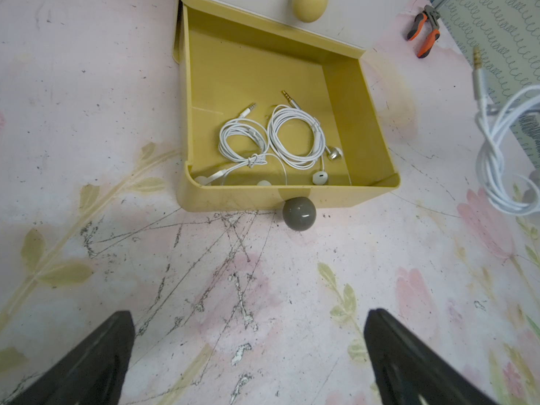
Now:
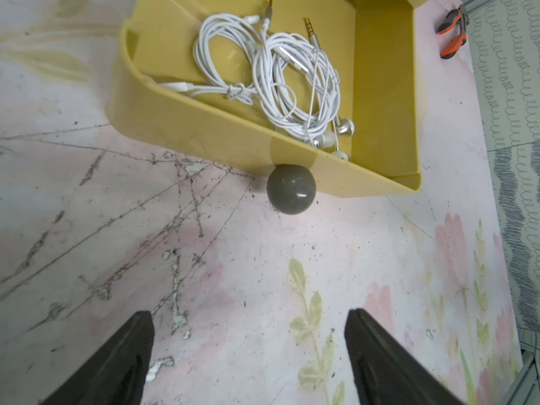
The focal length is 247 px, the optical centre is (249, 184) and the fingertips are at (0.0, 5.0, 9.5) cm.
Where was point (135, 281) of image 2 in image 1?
[215, 297]
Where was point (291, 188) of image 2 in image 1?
[298, 213]
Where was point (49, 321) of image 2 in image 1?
[176, 328]
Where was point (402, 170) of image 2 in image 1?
[383, 174]
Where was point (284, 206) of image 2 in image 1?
[297, 227]
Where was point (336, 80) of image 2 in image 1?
[317, 124]
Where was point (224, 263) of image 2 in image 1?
[268, 276]
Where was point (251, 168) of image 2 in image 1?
[271, 206]
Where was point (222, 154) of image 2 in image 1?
[250, 203]
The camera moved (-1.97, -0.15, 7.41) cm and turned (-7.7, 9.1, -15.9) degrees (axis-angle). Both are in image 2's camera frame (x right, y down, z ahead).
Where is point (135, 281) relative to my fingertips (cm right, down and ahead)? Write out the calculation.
In image 1: (215, 297)
Lens distortion: small, but non-square pixels can throw off triangulation
Estimated depth: about 12.0 cm
Right of the camera: about -5.6 cm
Down from the camera: about 4.4 cm
From the fingertips = (right, down, depth) - fingertips = (-5.6, 4.4, 12.0) - (0.0, 5.0, 9.5) = (-5.6, -0.6, 2.5) cm
Between the fingers? no
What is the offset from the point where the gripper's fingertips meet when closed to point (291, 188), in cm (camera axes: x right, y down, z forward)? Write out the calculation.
In image 1: (298, 213)
Lens distortion: small
Corrected for the turn = (298, 213) rotated by (7.7, -9.1, 15.9) degrees = (253, 186)
Shift in x = 253 - 291 = -38 px
Pixels from centre = 253 - 249 = 4 px
Depth = (focal length * move right - pixels from centre * move ahead) / shift = (247 * (-1.97) - 4 * 7.41) / (-38) = (-486.59 - 29.64) / (-38) = -516.23 / (-38) = 13.6 cm
Right of the camera = (x - centre x) * depth / focal length = (291 - 249) * 13.6 / 247 = 2.3 cm
Down from the camera = (y - centre y) * depth / focal length = (188 - 184) * 13.6 / 247 = 0.2 cm
From the fingertips = (right, down, depth) - fingertips = (2.3, 0.2, 13.6) - (0.0, 5.0, 9.5) = (2.3, -4.8, 4.1) cm
Between the fingers? no
